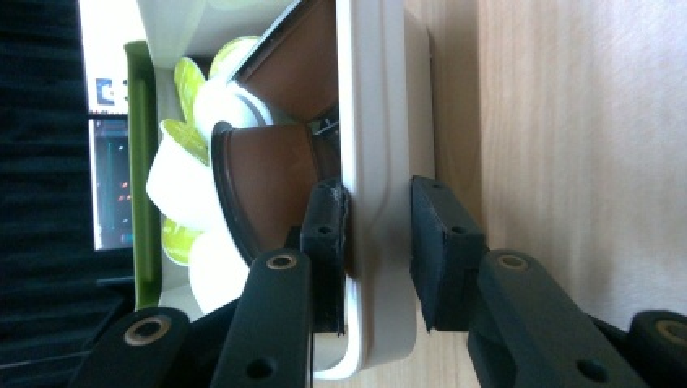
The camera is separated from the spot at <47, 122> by 169.8 cm.
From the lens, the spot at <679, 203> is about 7.4 cm away.
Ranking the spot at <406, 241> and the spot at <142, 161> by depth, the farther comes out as the spot at <142, 161>.
